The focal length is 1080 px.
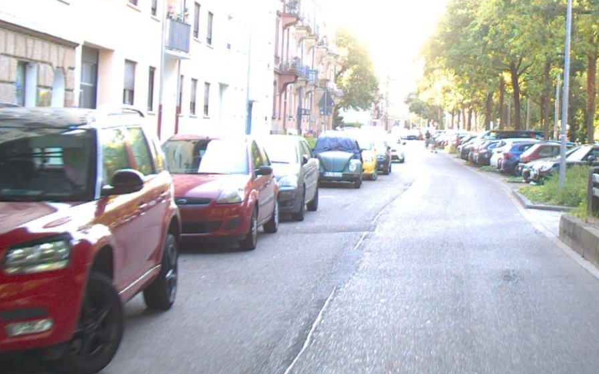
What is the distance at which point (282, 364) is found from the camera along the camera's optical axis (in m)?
7.37

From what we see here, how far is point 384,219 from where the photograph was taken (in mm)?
20381

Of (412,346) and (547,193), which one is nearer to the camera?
(412,346)

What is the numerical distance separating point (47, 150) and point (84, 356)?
165 cm

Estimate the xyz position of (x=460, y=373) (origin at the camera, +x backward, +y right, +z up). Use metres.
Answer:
(-7.09, 1.05, -1.17)

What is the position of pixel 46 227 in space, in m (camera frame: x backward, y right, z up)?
(-6.75, -1.50, -0.23)

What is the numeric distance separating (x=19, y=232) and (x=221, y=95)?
143 feet

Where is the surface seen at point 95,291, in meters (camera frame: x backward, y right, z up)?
(-6.94, -1.25, -0.61)

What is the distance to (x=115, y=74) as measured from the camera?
28.8m

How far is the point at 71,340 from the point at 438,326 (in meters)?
3.33

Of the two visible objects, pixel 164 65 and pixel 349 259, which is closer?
pixel 349 259

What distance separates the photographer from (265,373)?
7.11 metres

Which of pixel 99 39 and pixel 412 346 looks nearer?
pixel 412 346

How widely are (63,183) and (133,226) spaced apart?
1.81 ft

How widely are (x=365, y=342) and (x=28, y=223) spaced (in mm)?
2668

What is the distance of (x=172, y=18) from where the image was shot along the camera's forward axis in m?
35.6

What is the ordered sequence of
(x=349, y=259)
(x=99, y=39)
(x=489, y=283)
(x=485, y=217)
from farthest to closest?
(x=99, y=39), (x=485, y=217), (x=349, y=259), (x=489, y=283)

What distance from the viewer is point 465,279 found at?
37.8 ft

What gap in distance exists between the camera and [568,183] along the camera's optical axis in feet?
83.4

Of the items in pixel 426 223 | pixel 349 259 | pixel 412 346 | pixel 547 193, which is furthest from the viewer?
pixel 547 193

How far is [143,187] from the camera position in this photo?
7753 mm

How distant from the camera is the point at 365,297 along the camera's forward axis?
10.5 metres

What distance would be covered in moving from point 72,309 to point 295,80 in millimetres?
66239
